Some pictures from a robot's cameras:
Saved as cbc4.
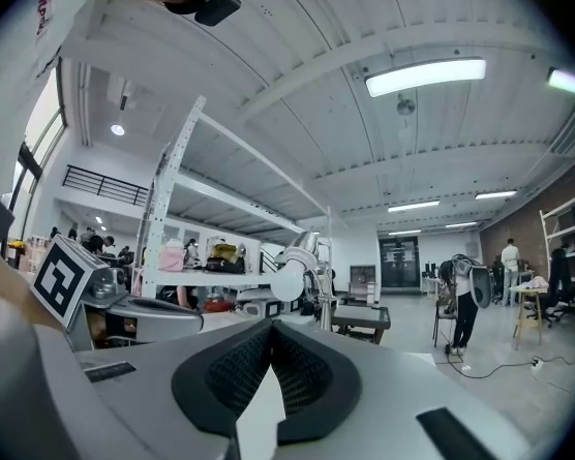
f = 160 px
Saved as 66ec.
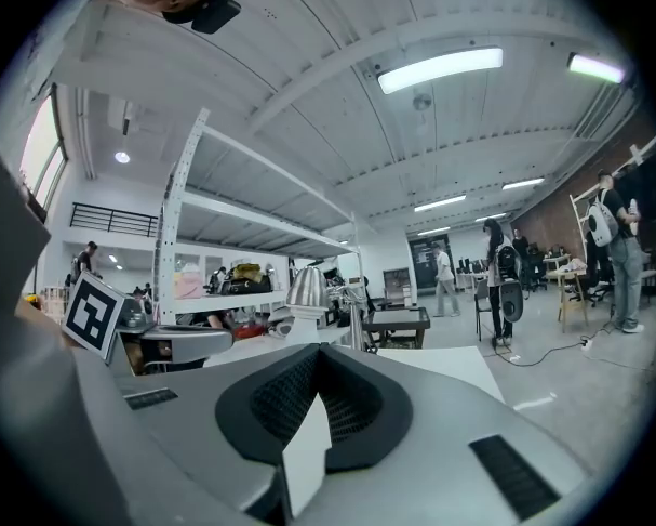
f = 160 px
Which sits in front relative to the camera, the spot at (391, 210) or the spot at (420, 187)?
the spot at (420, 187)
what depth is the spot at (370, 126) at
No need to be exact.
1.6 m
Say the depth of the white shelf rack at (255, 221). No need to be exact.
0.8 m
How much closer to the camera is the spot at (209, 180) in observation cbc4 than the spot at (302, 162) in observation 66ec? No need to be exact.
0.9 m
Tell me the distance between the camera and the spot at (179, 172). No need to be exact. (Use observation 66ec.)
0.5 m
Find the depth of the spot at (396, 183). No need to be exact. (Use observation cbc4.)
3.0 m
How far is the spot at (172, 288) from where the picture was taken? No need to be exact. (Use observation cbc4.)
1.4 m
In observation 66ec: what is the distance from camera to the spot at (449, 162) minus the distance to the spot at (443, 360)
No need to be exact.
1.9 m
